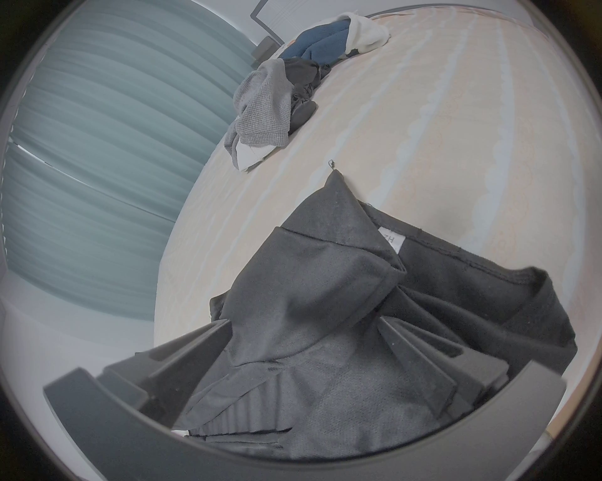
Input: How much more depth does the spot at pixel [263, 376] have than the spot at pixel [437, 311]? Roughly is fine. Use a full sentence.
Output: Seen from the camera, the spot at pixel [263, 376] lies further off than the spot at pixel [437, 311] by about 5 cm.
Input: In terms of distance from the camera, does the spot at pixel [202, 343] exceed the spot at pixel [320, 216]?
Output: no
Input: distance camera the spot at pixel [428, 291]
Roughly is fine. Use a full sentence.
Output: Looking through the camera, the spot at pixel [428, 291] is about 8 cm away.
Input: The spot at pixel [159, 179] and the spot at pixel [228, 357]: which is further from the camera? Use a full sentence.
Output: Out of the spot at pixel [159, 179] and the spot at pixel [228, 357], the one further from the camera is the spot at pixel [159, 179].
Input: How far is it from the spot at pixel [437, 311] over to the spot at pixel [320, 216]? Roughly is fine. Use a full sentence.
Output: Going straight from the spot at pixel [437, 311] to the spot at pixel [320, 216] covers 10 cm.
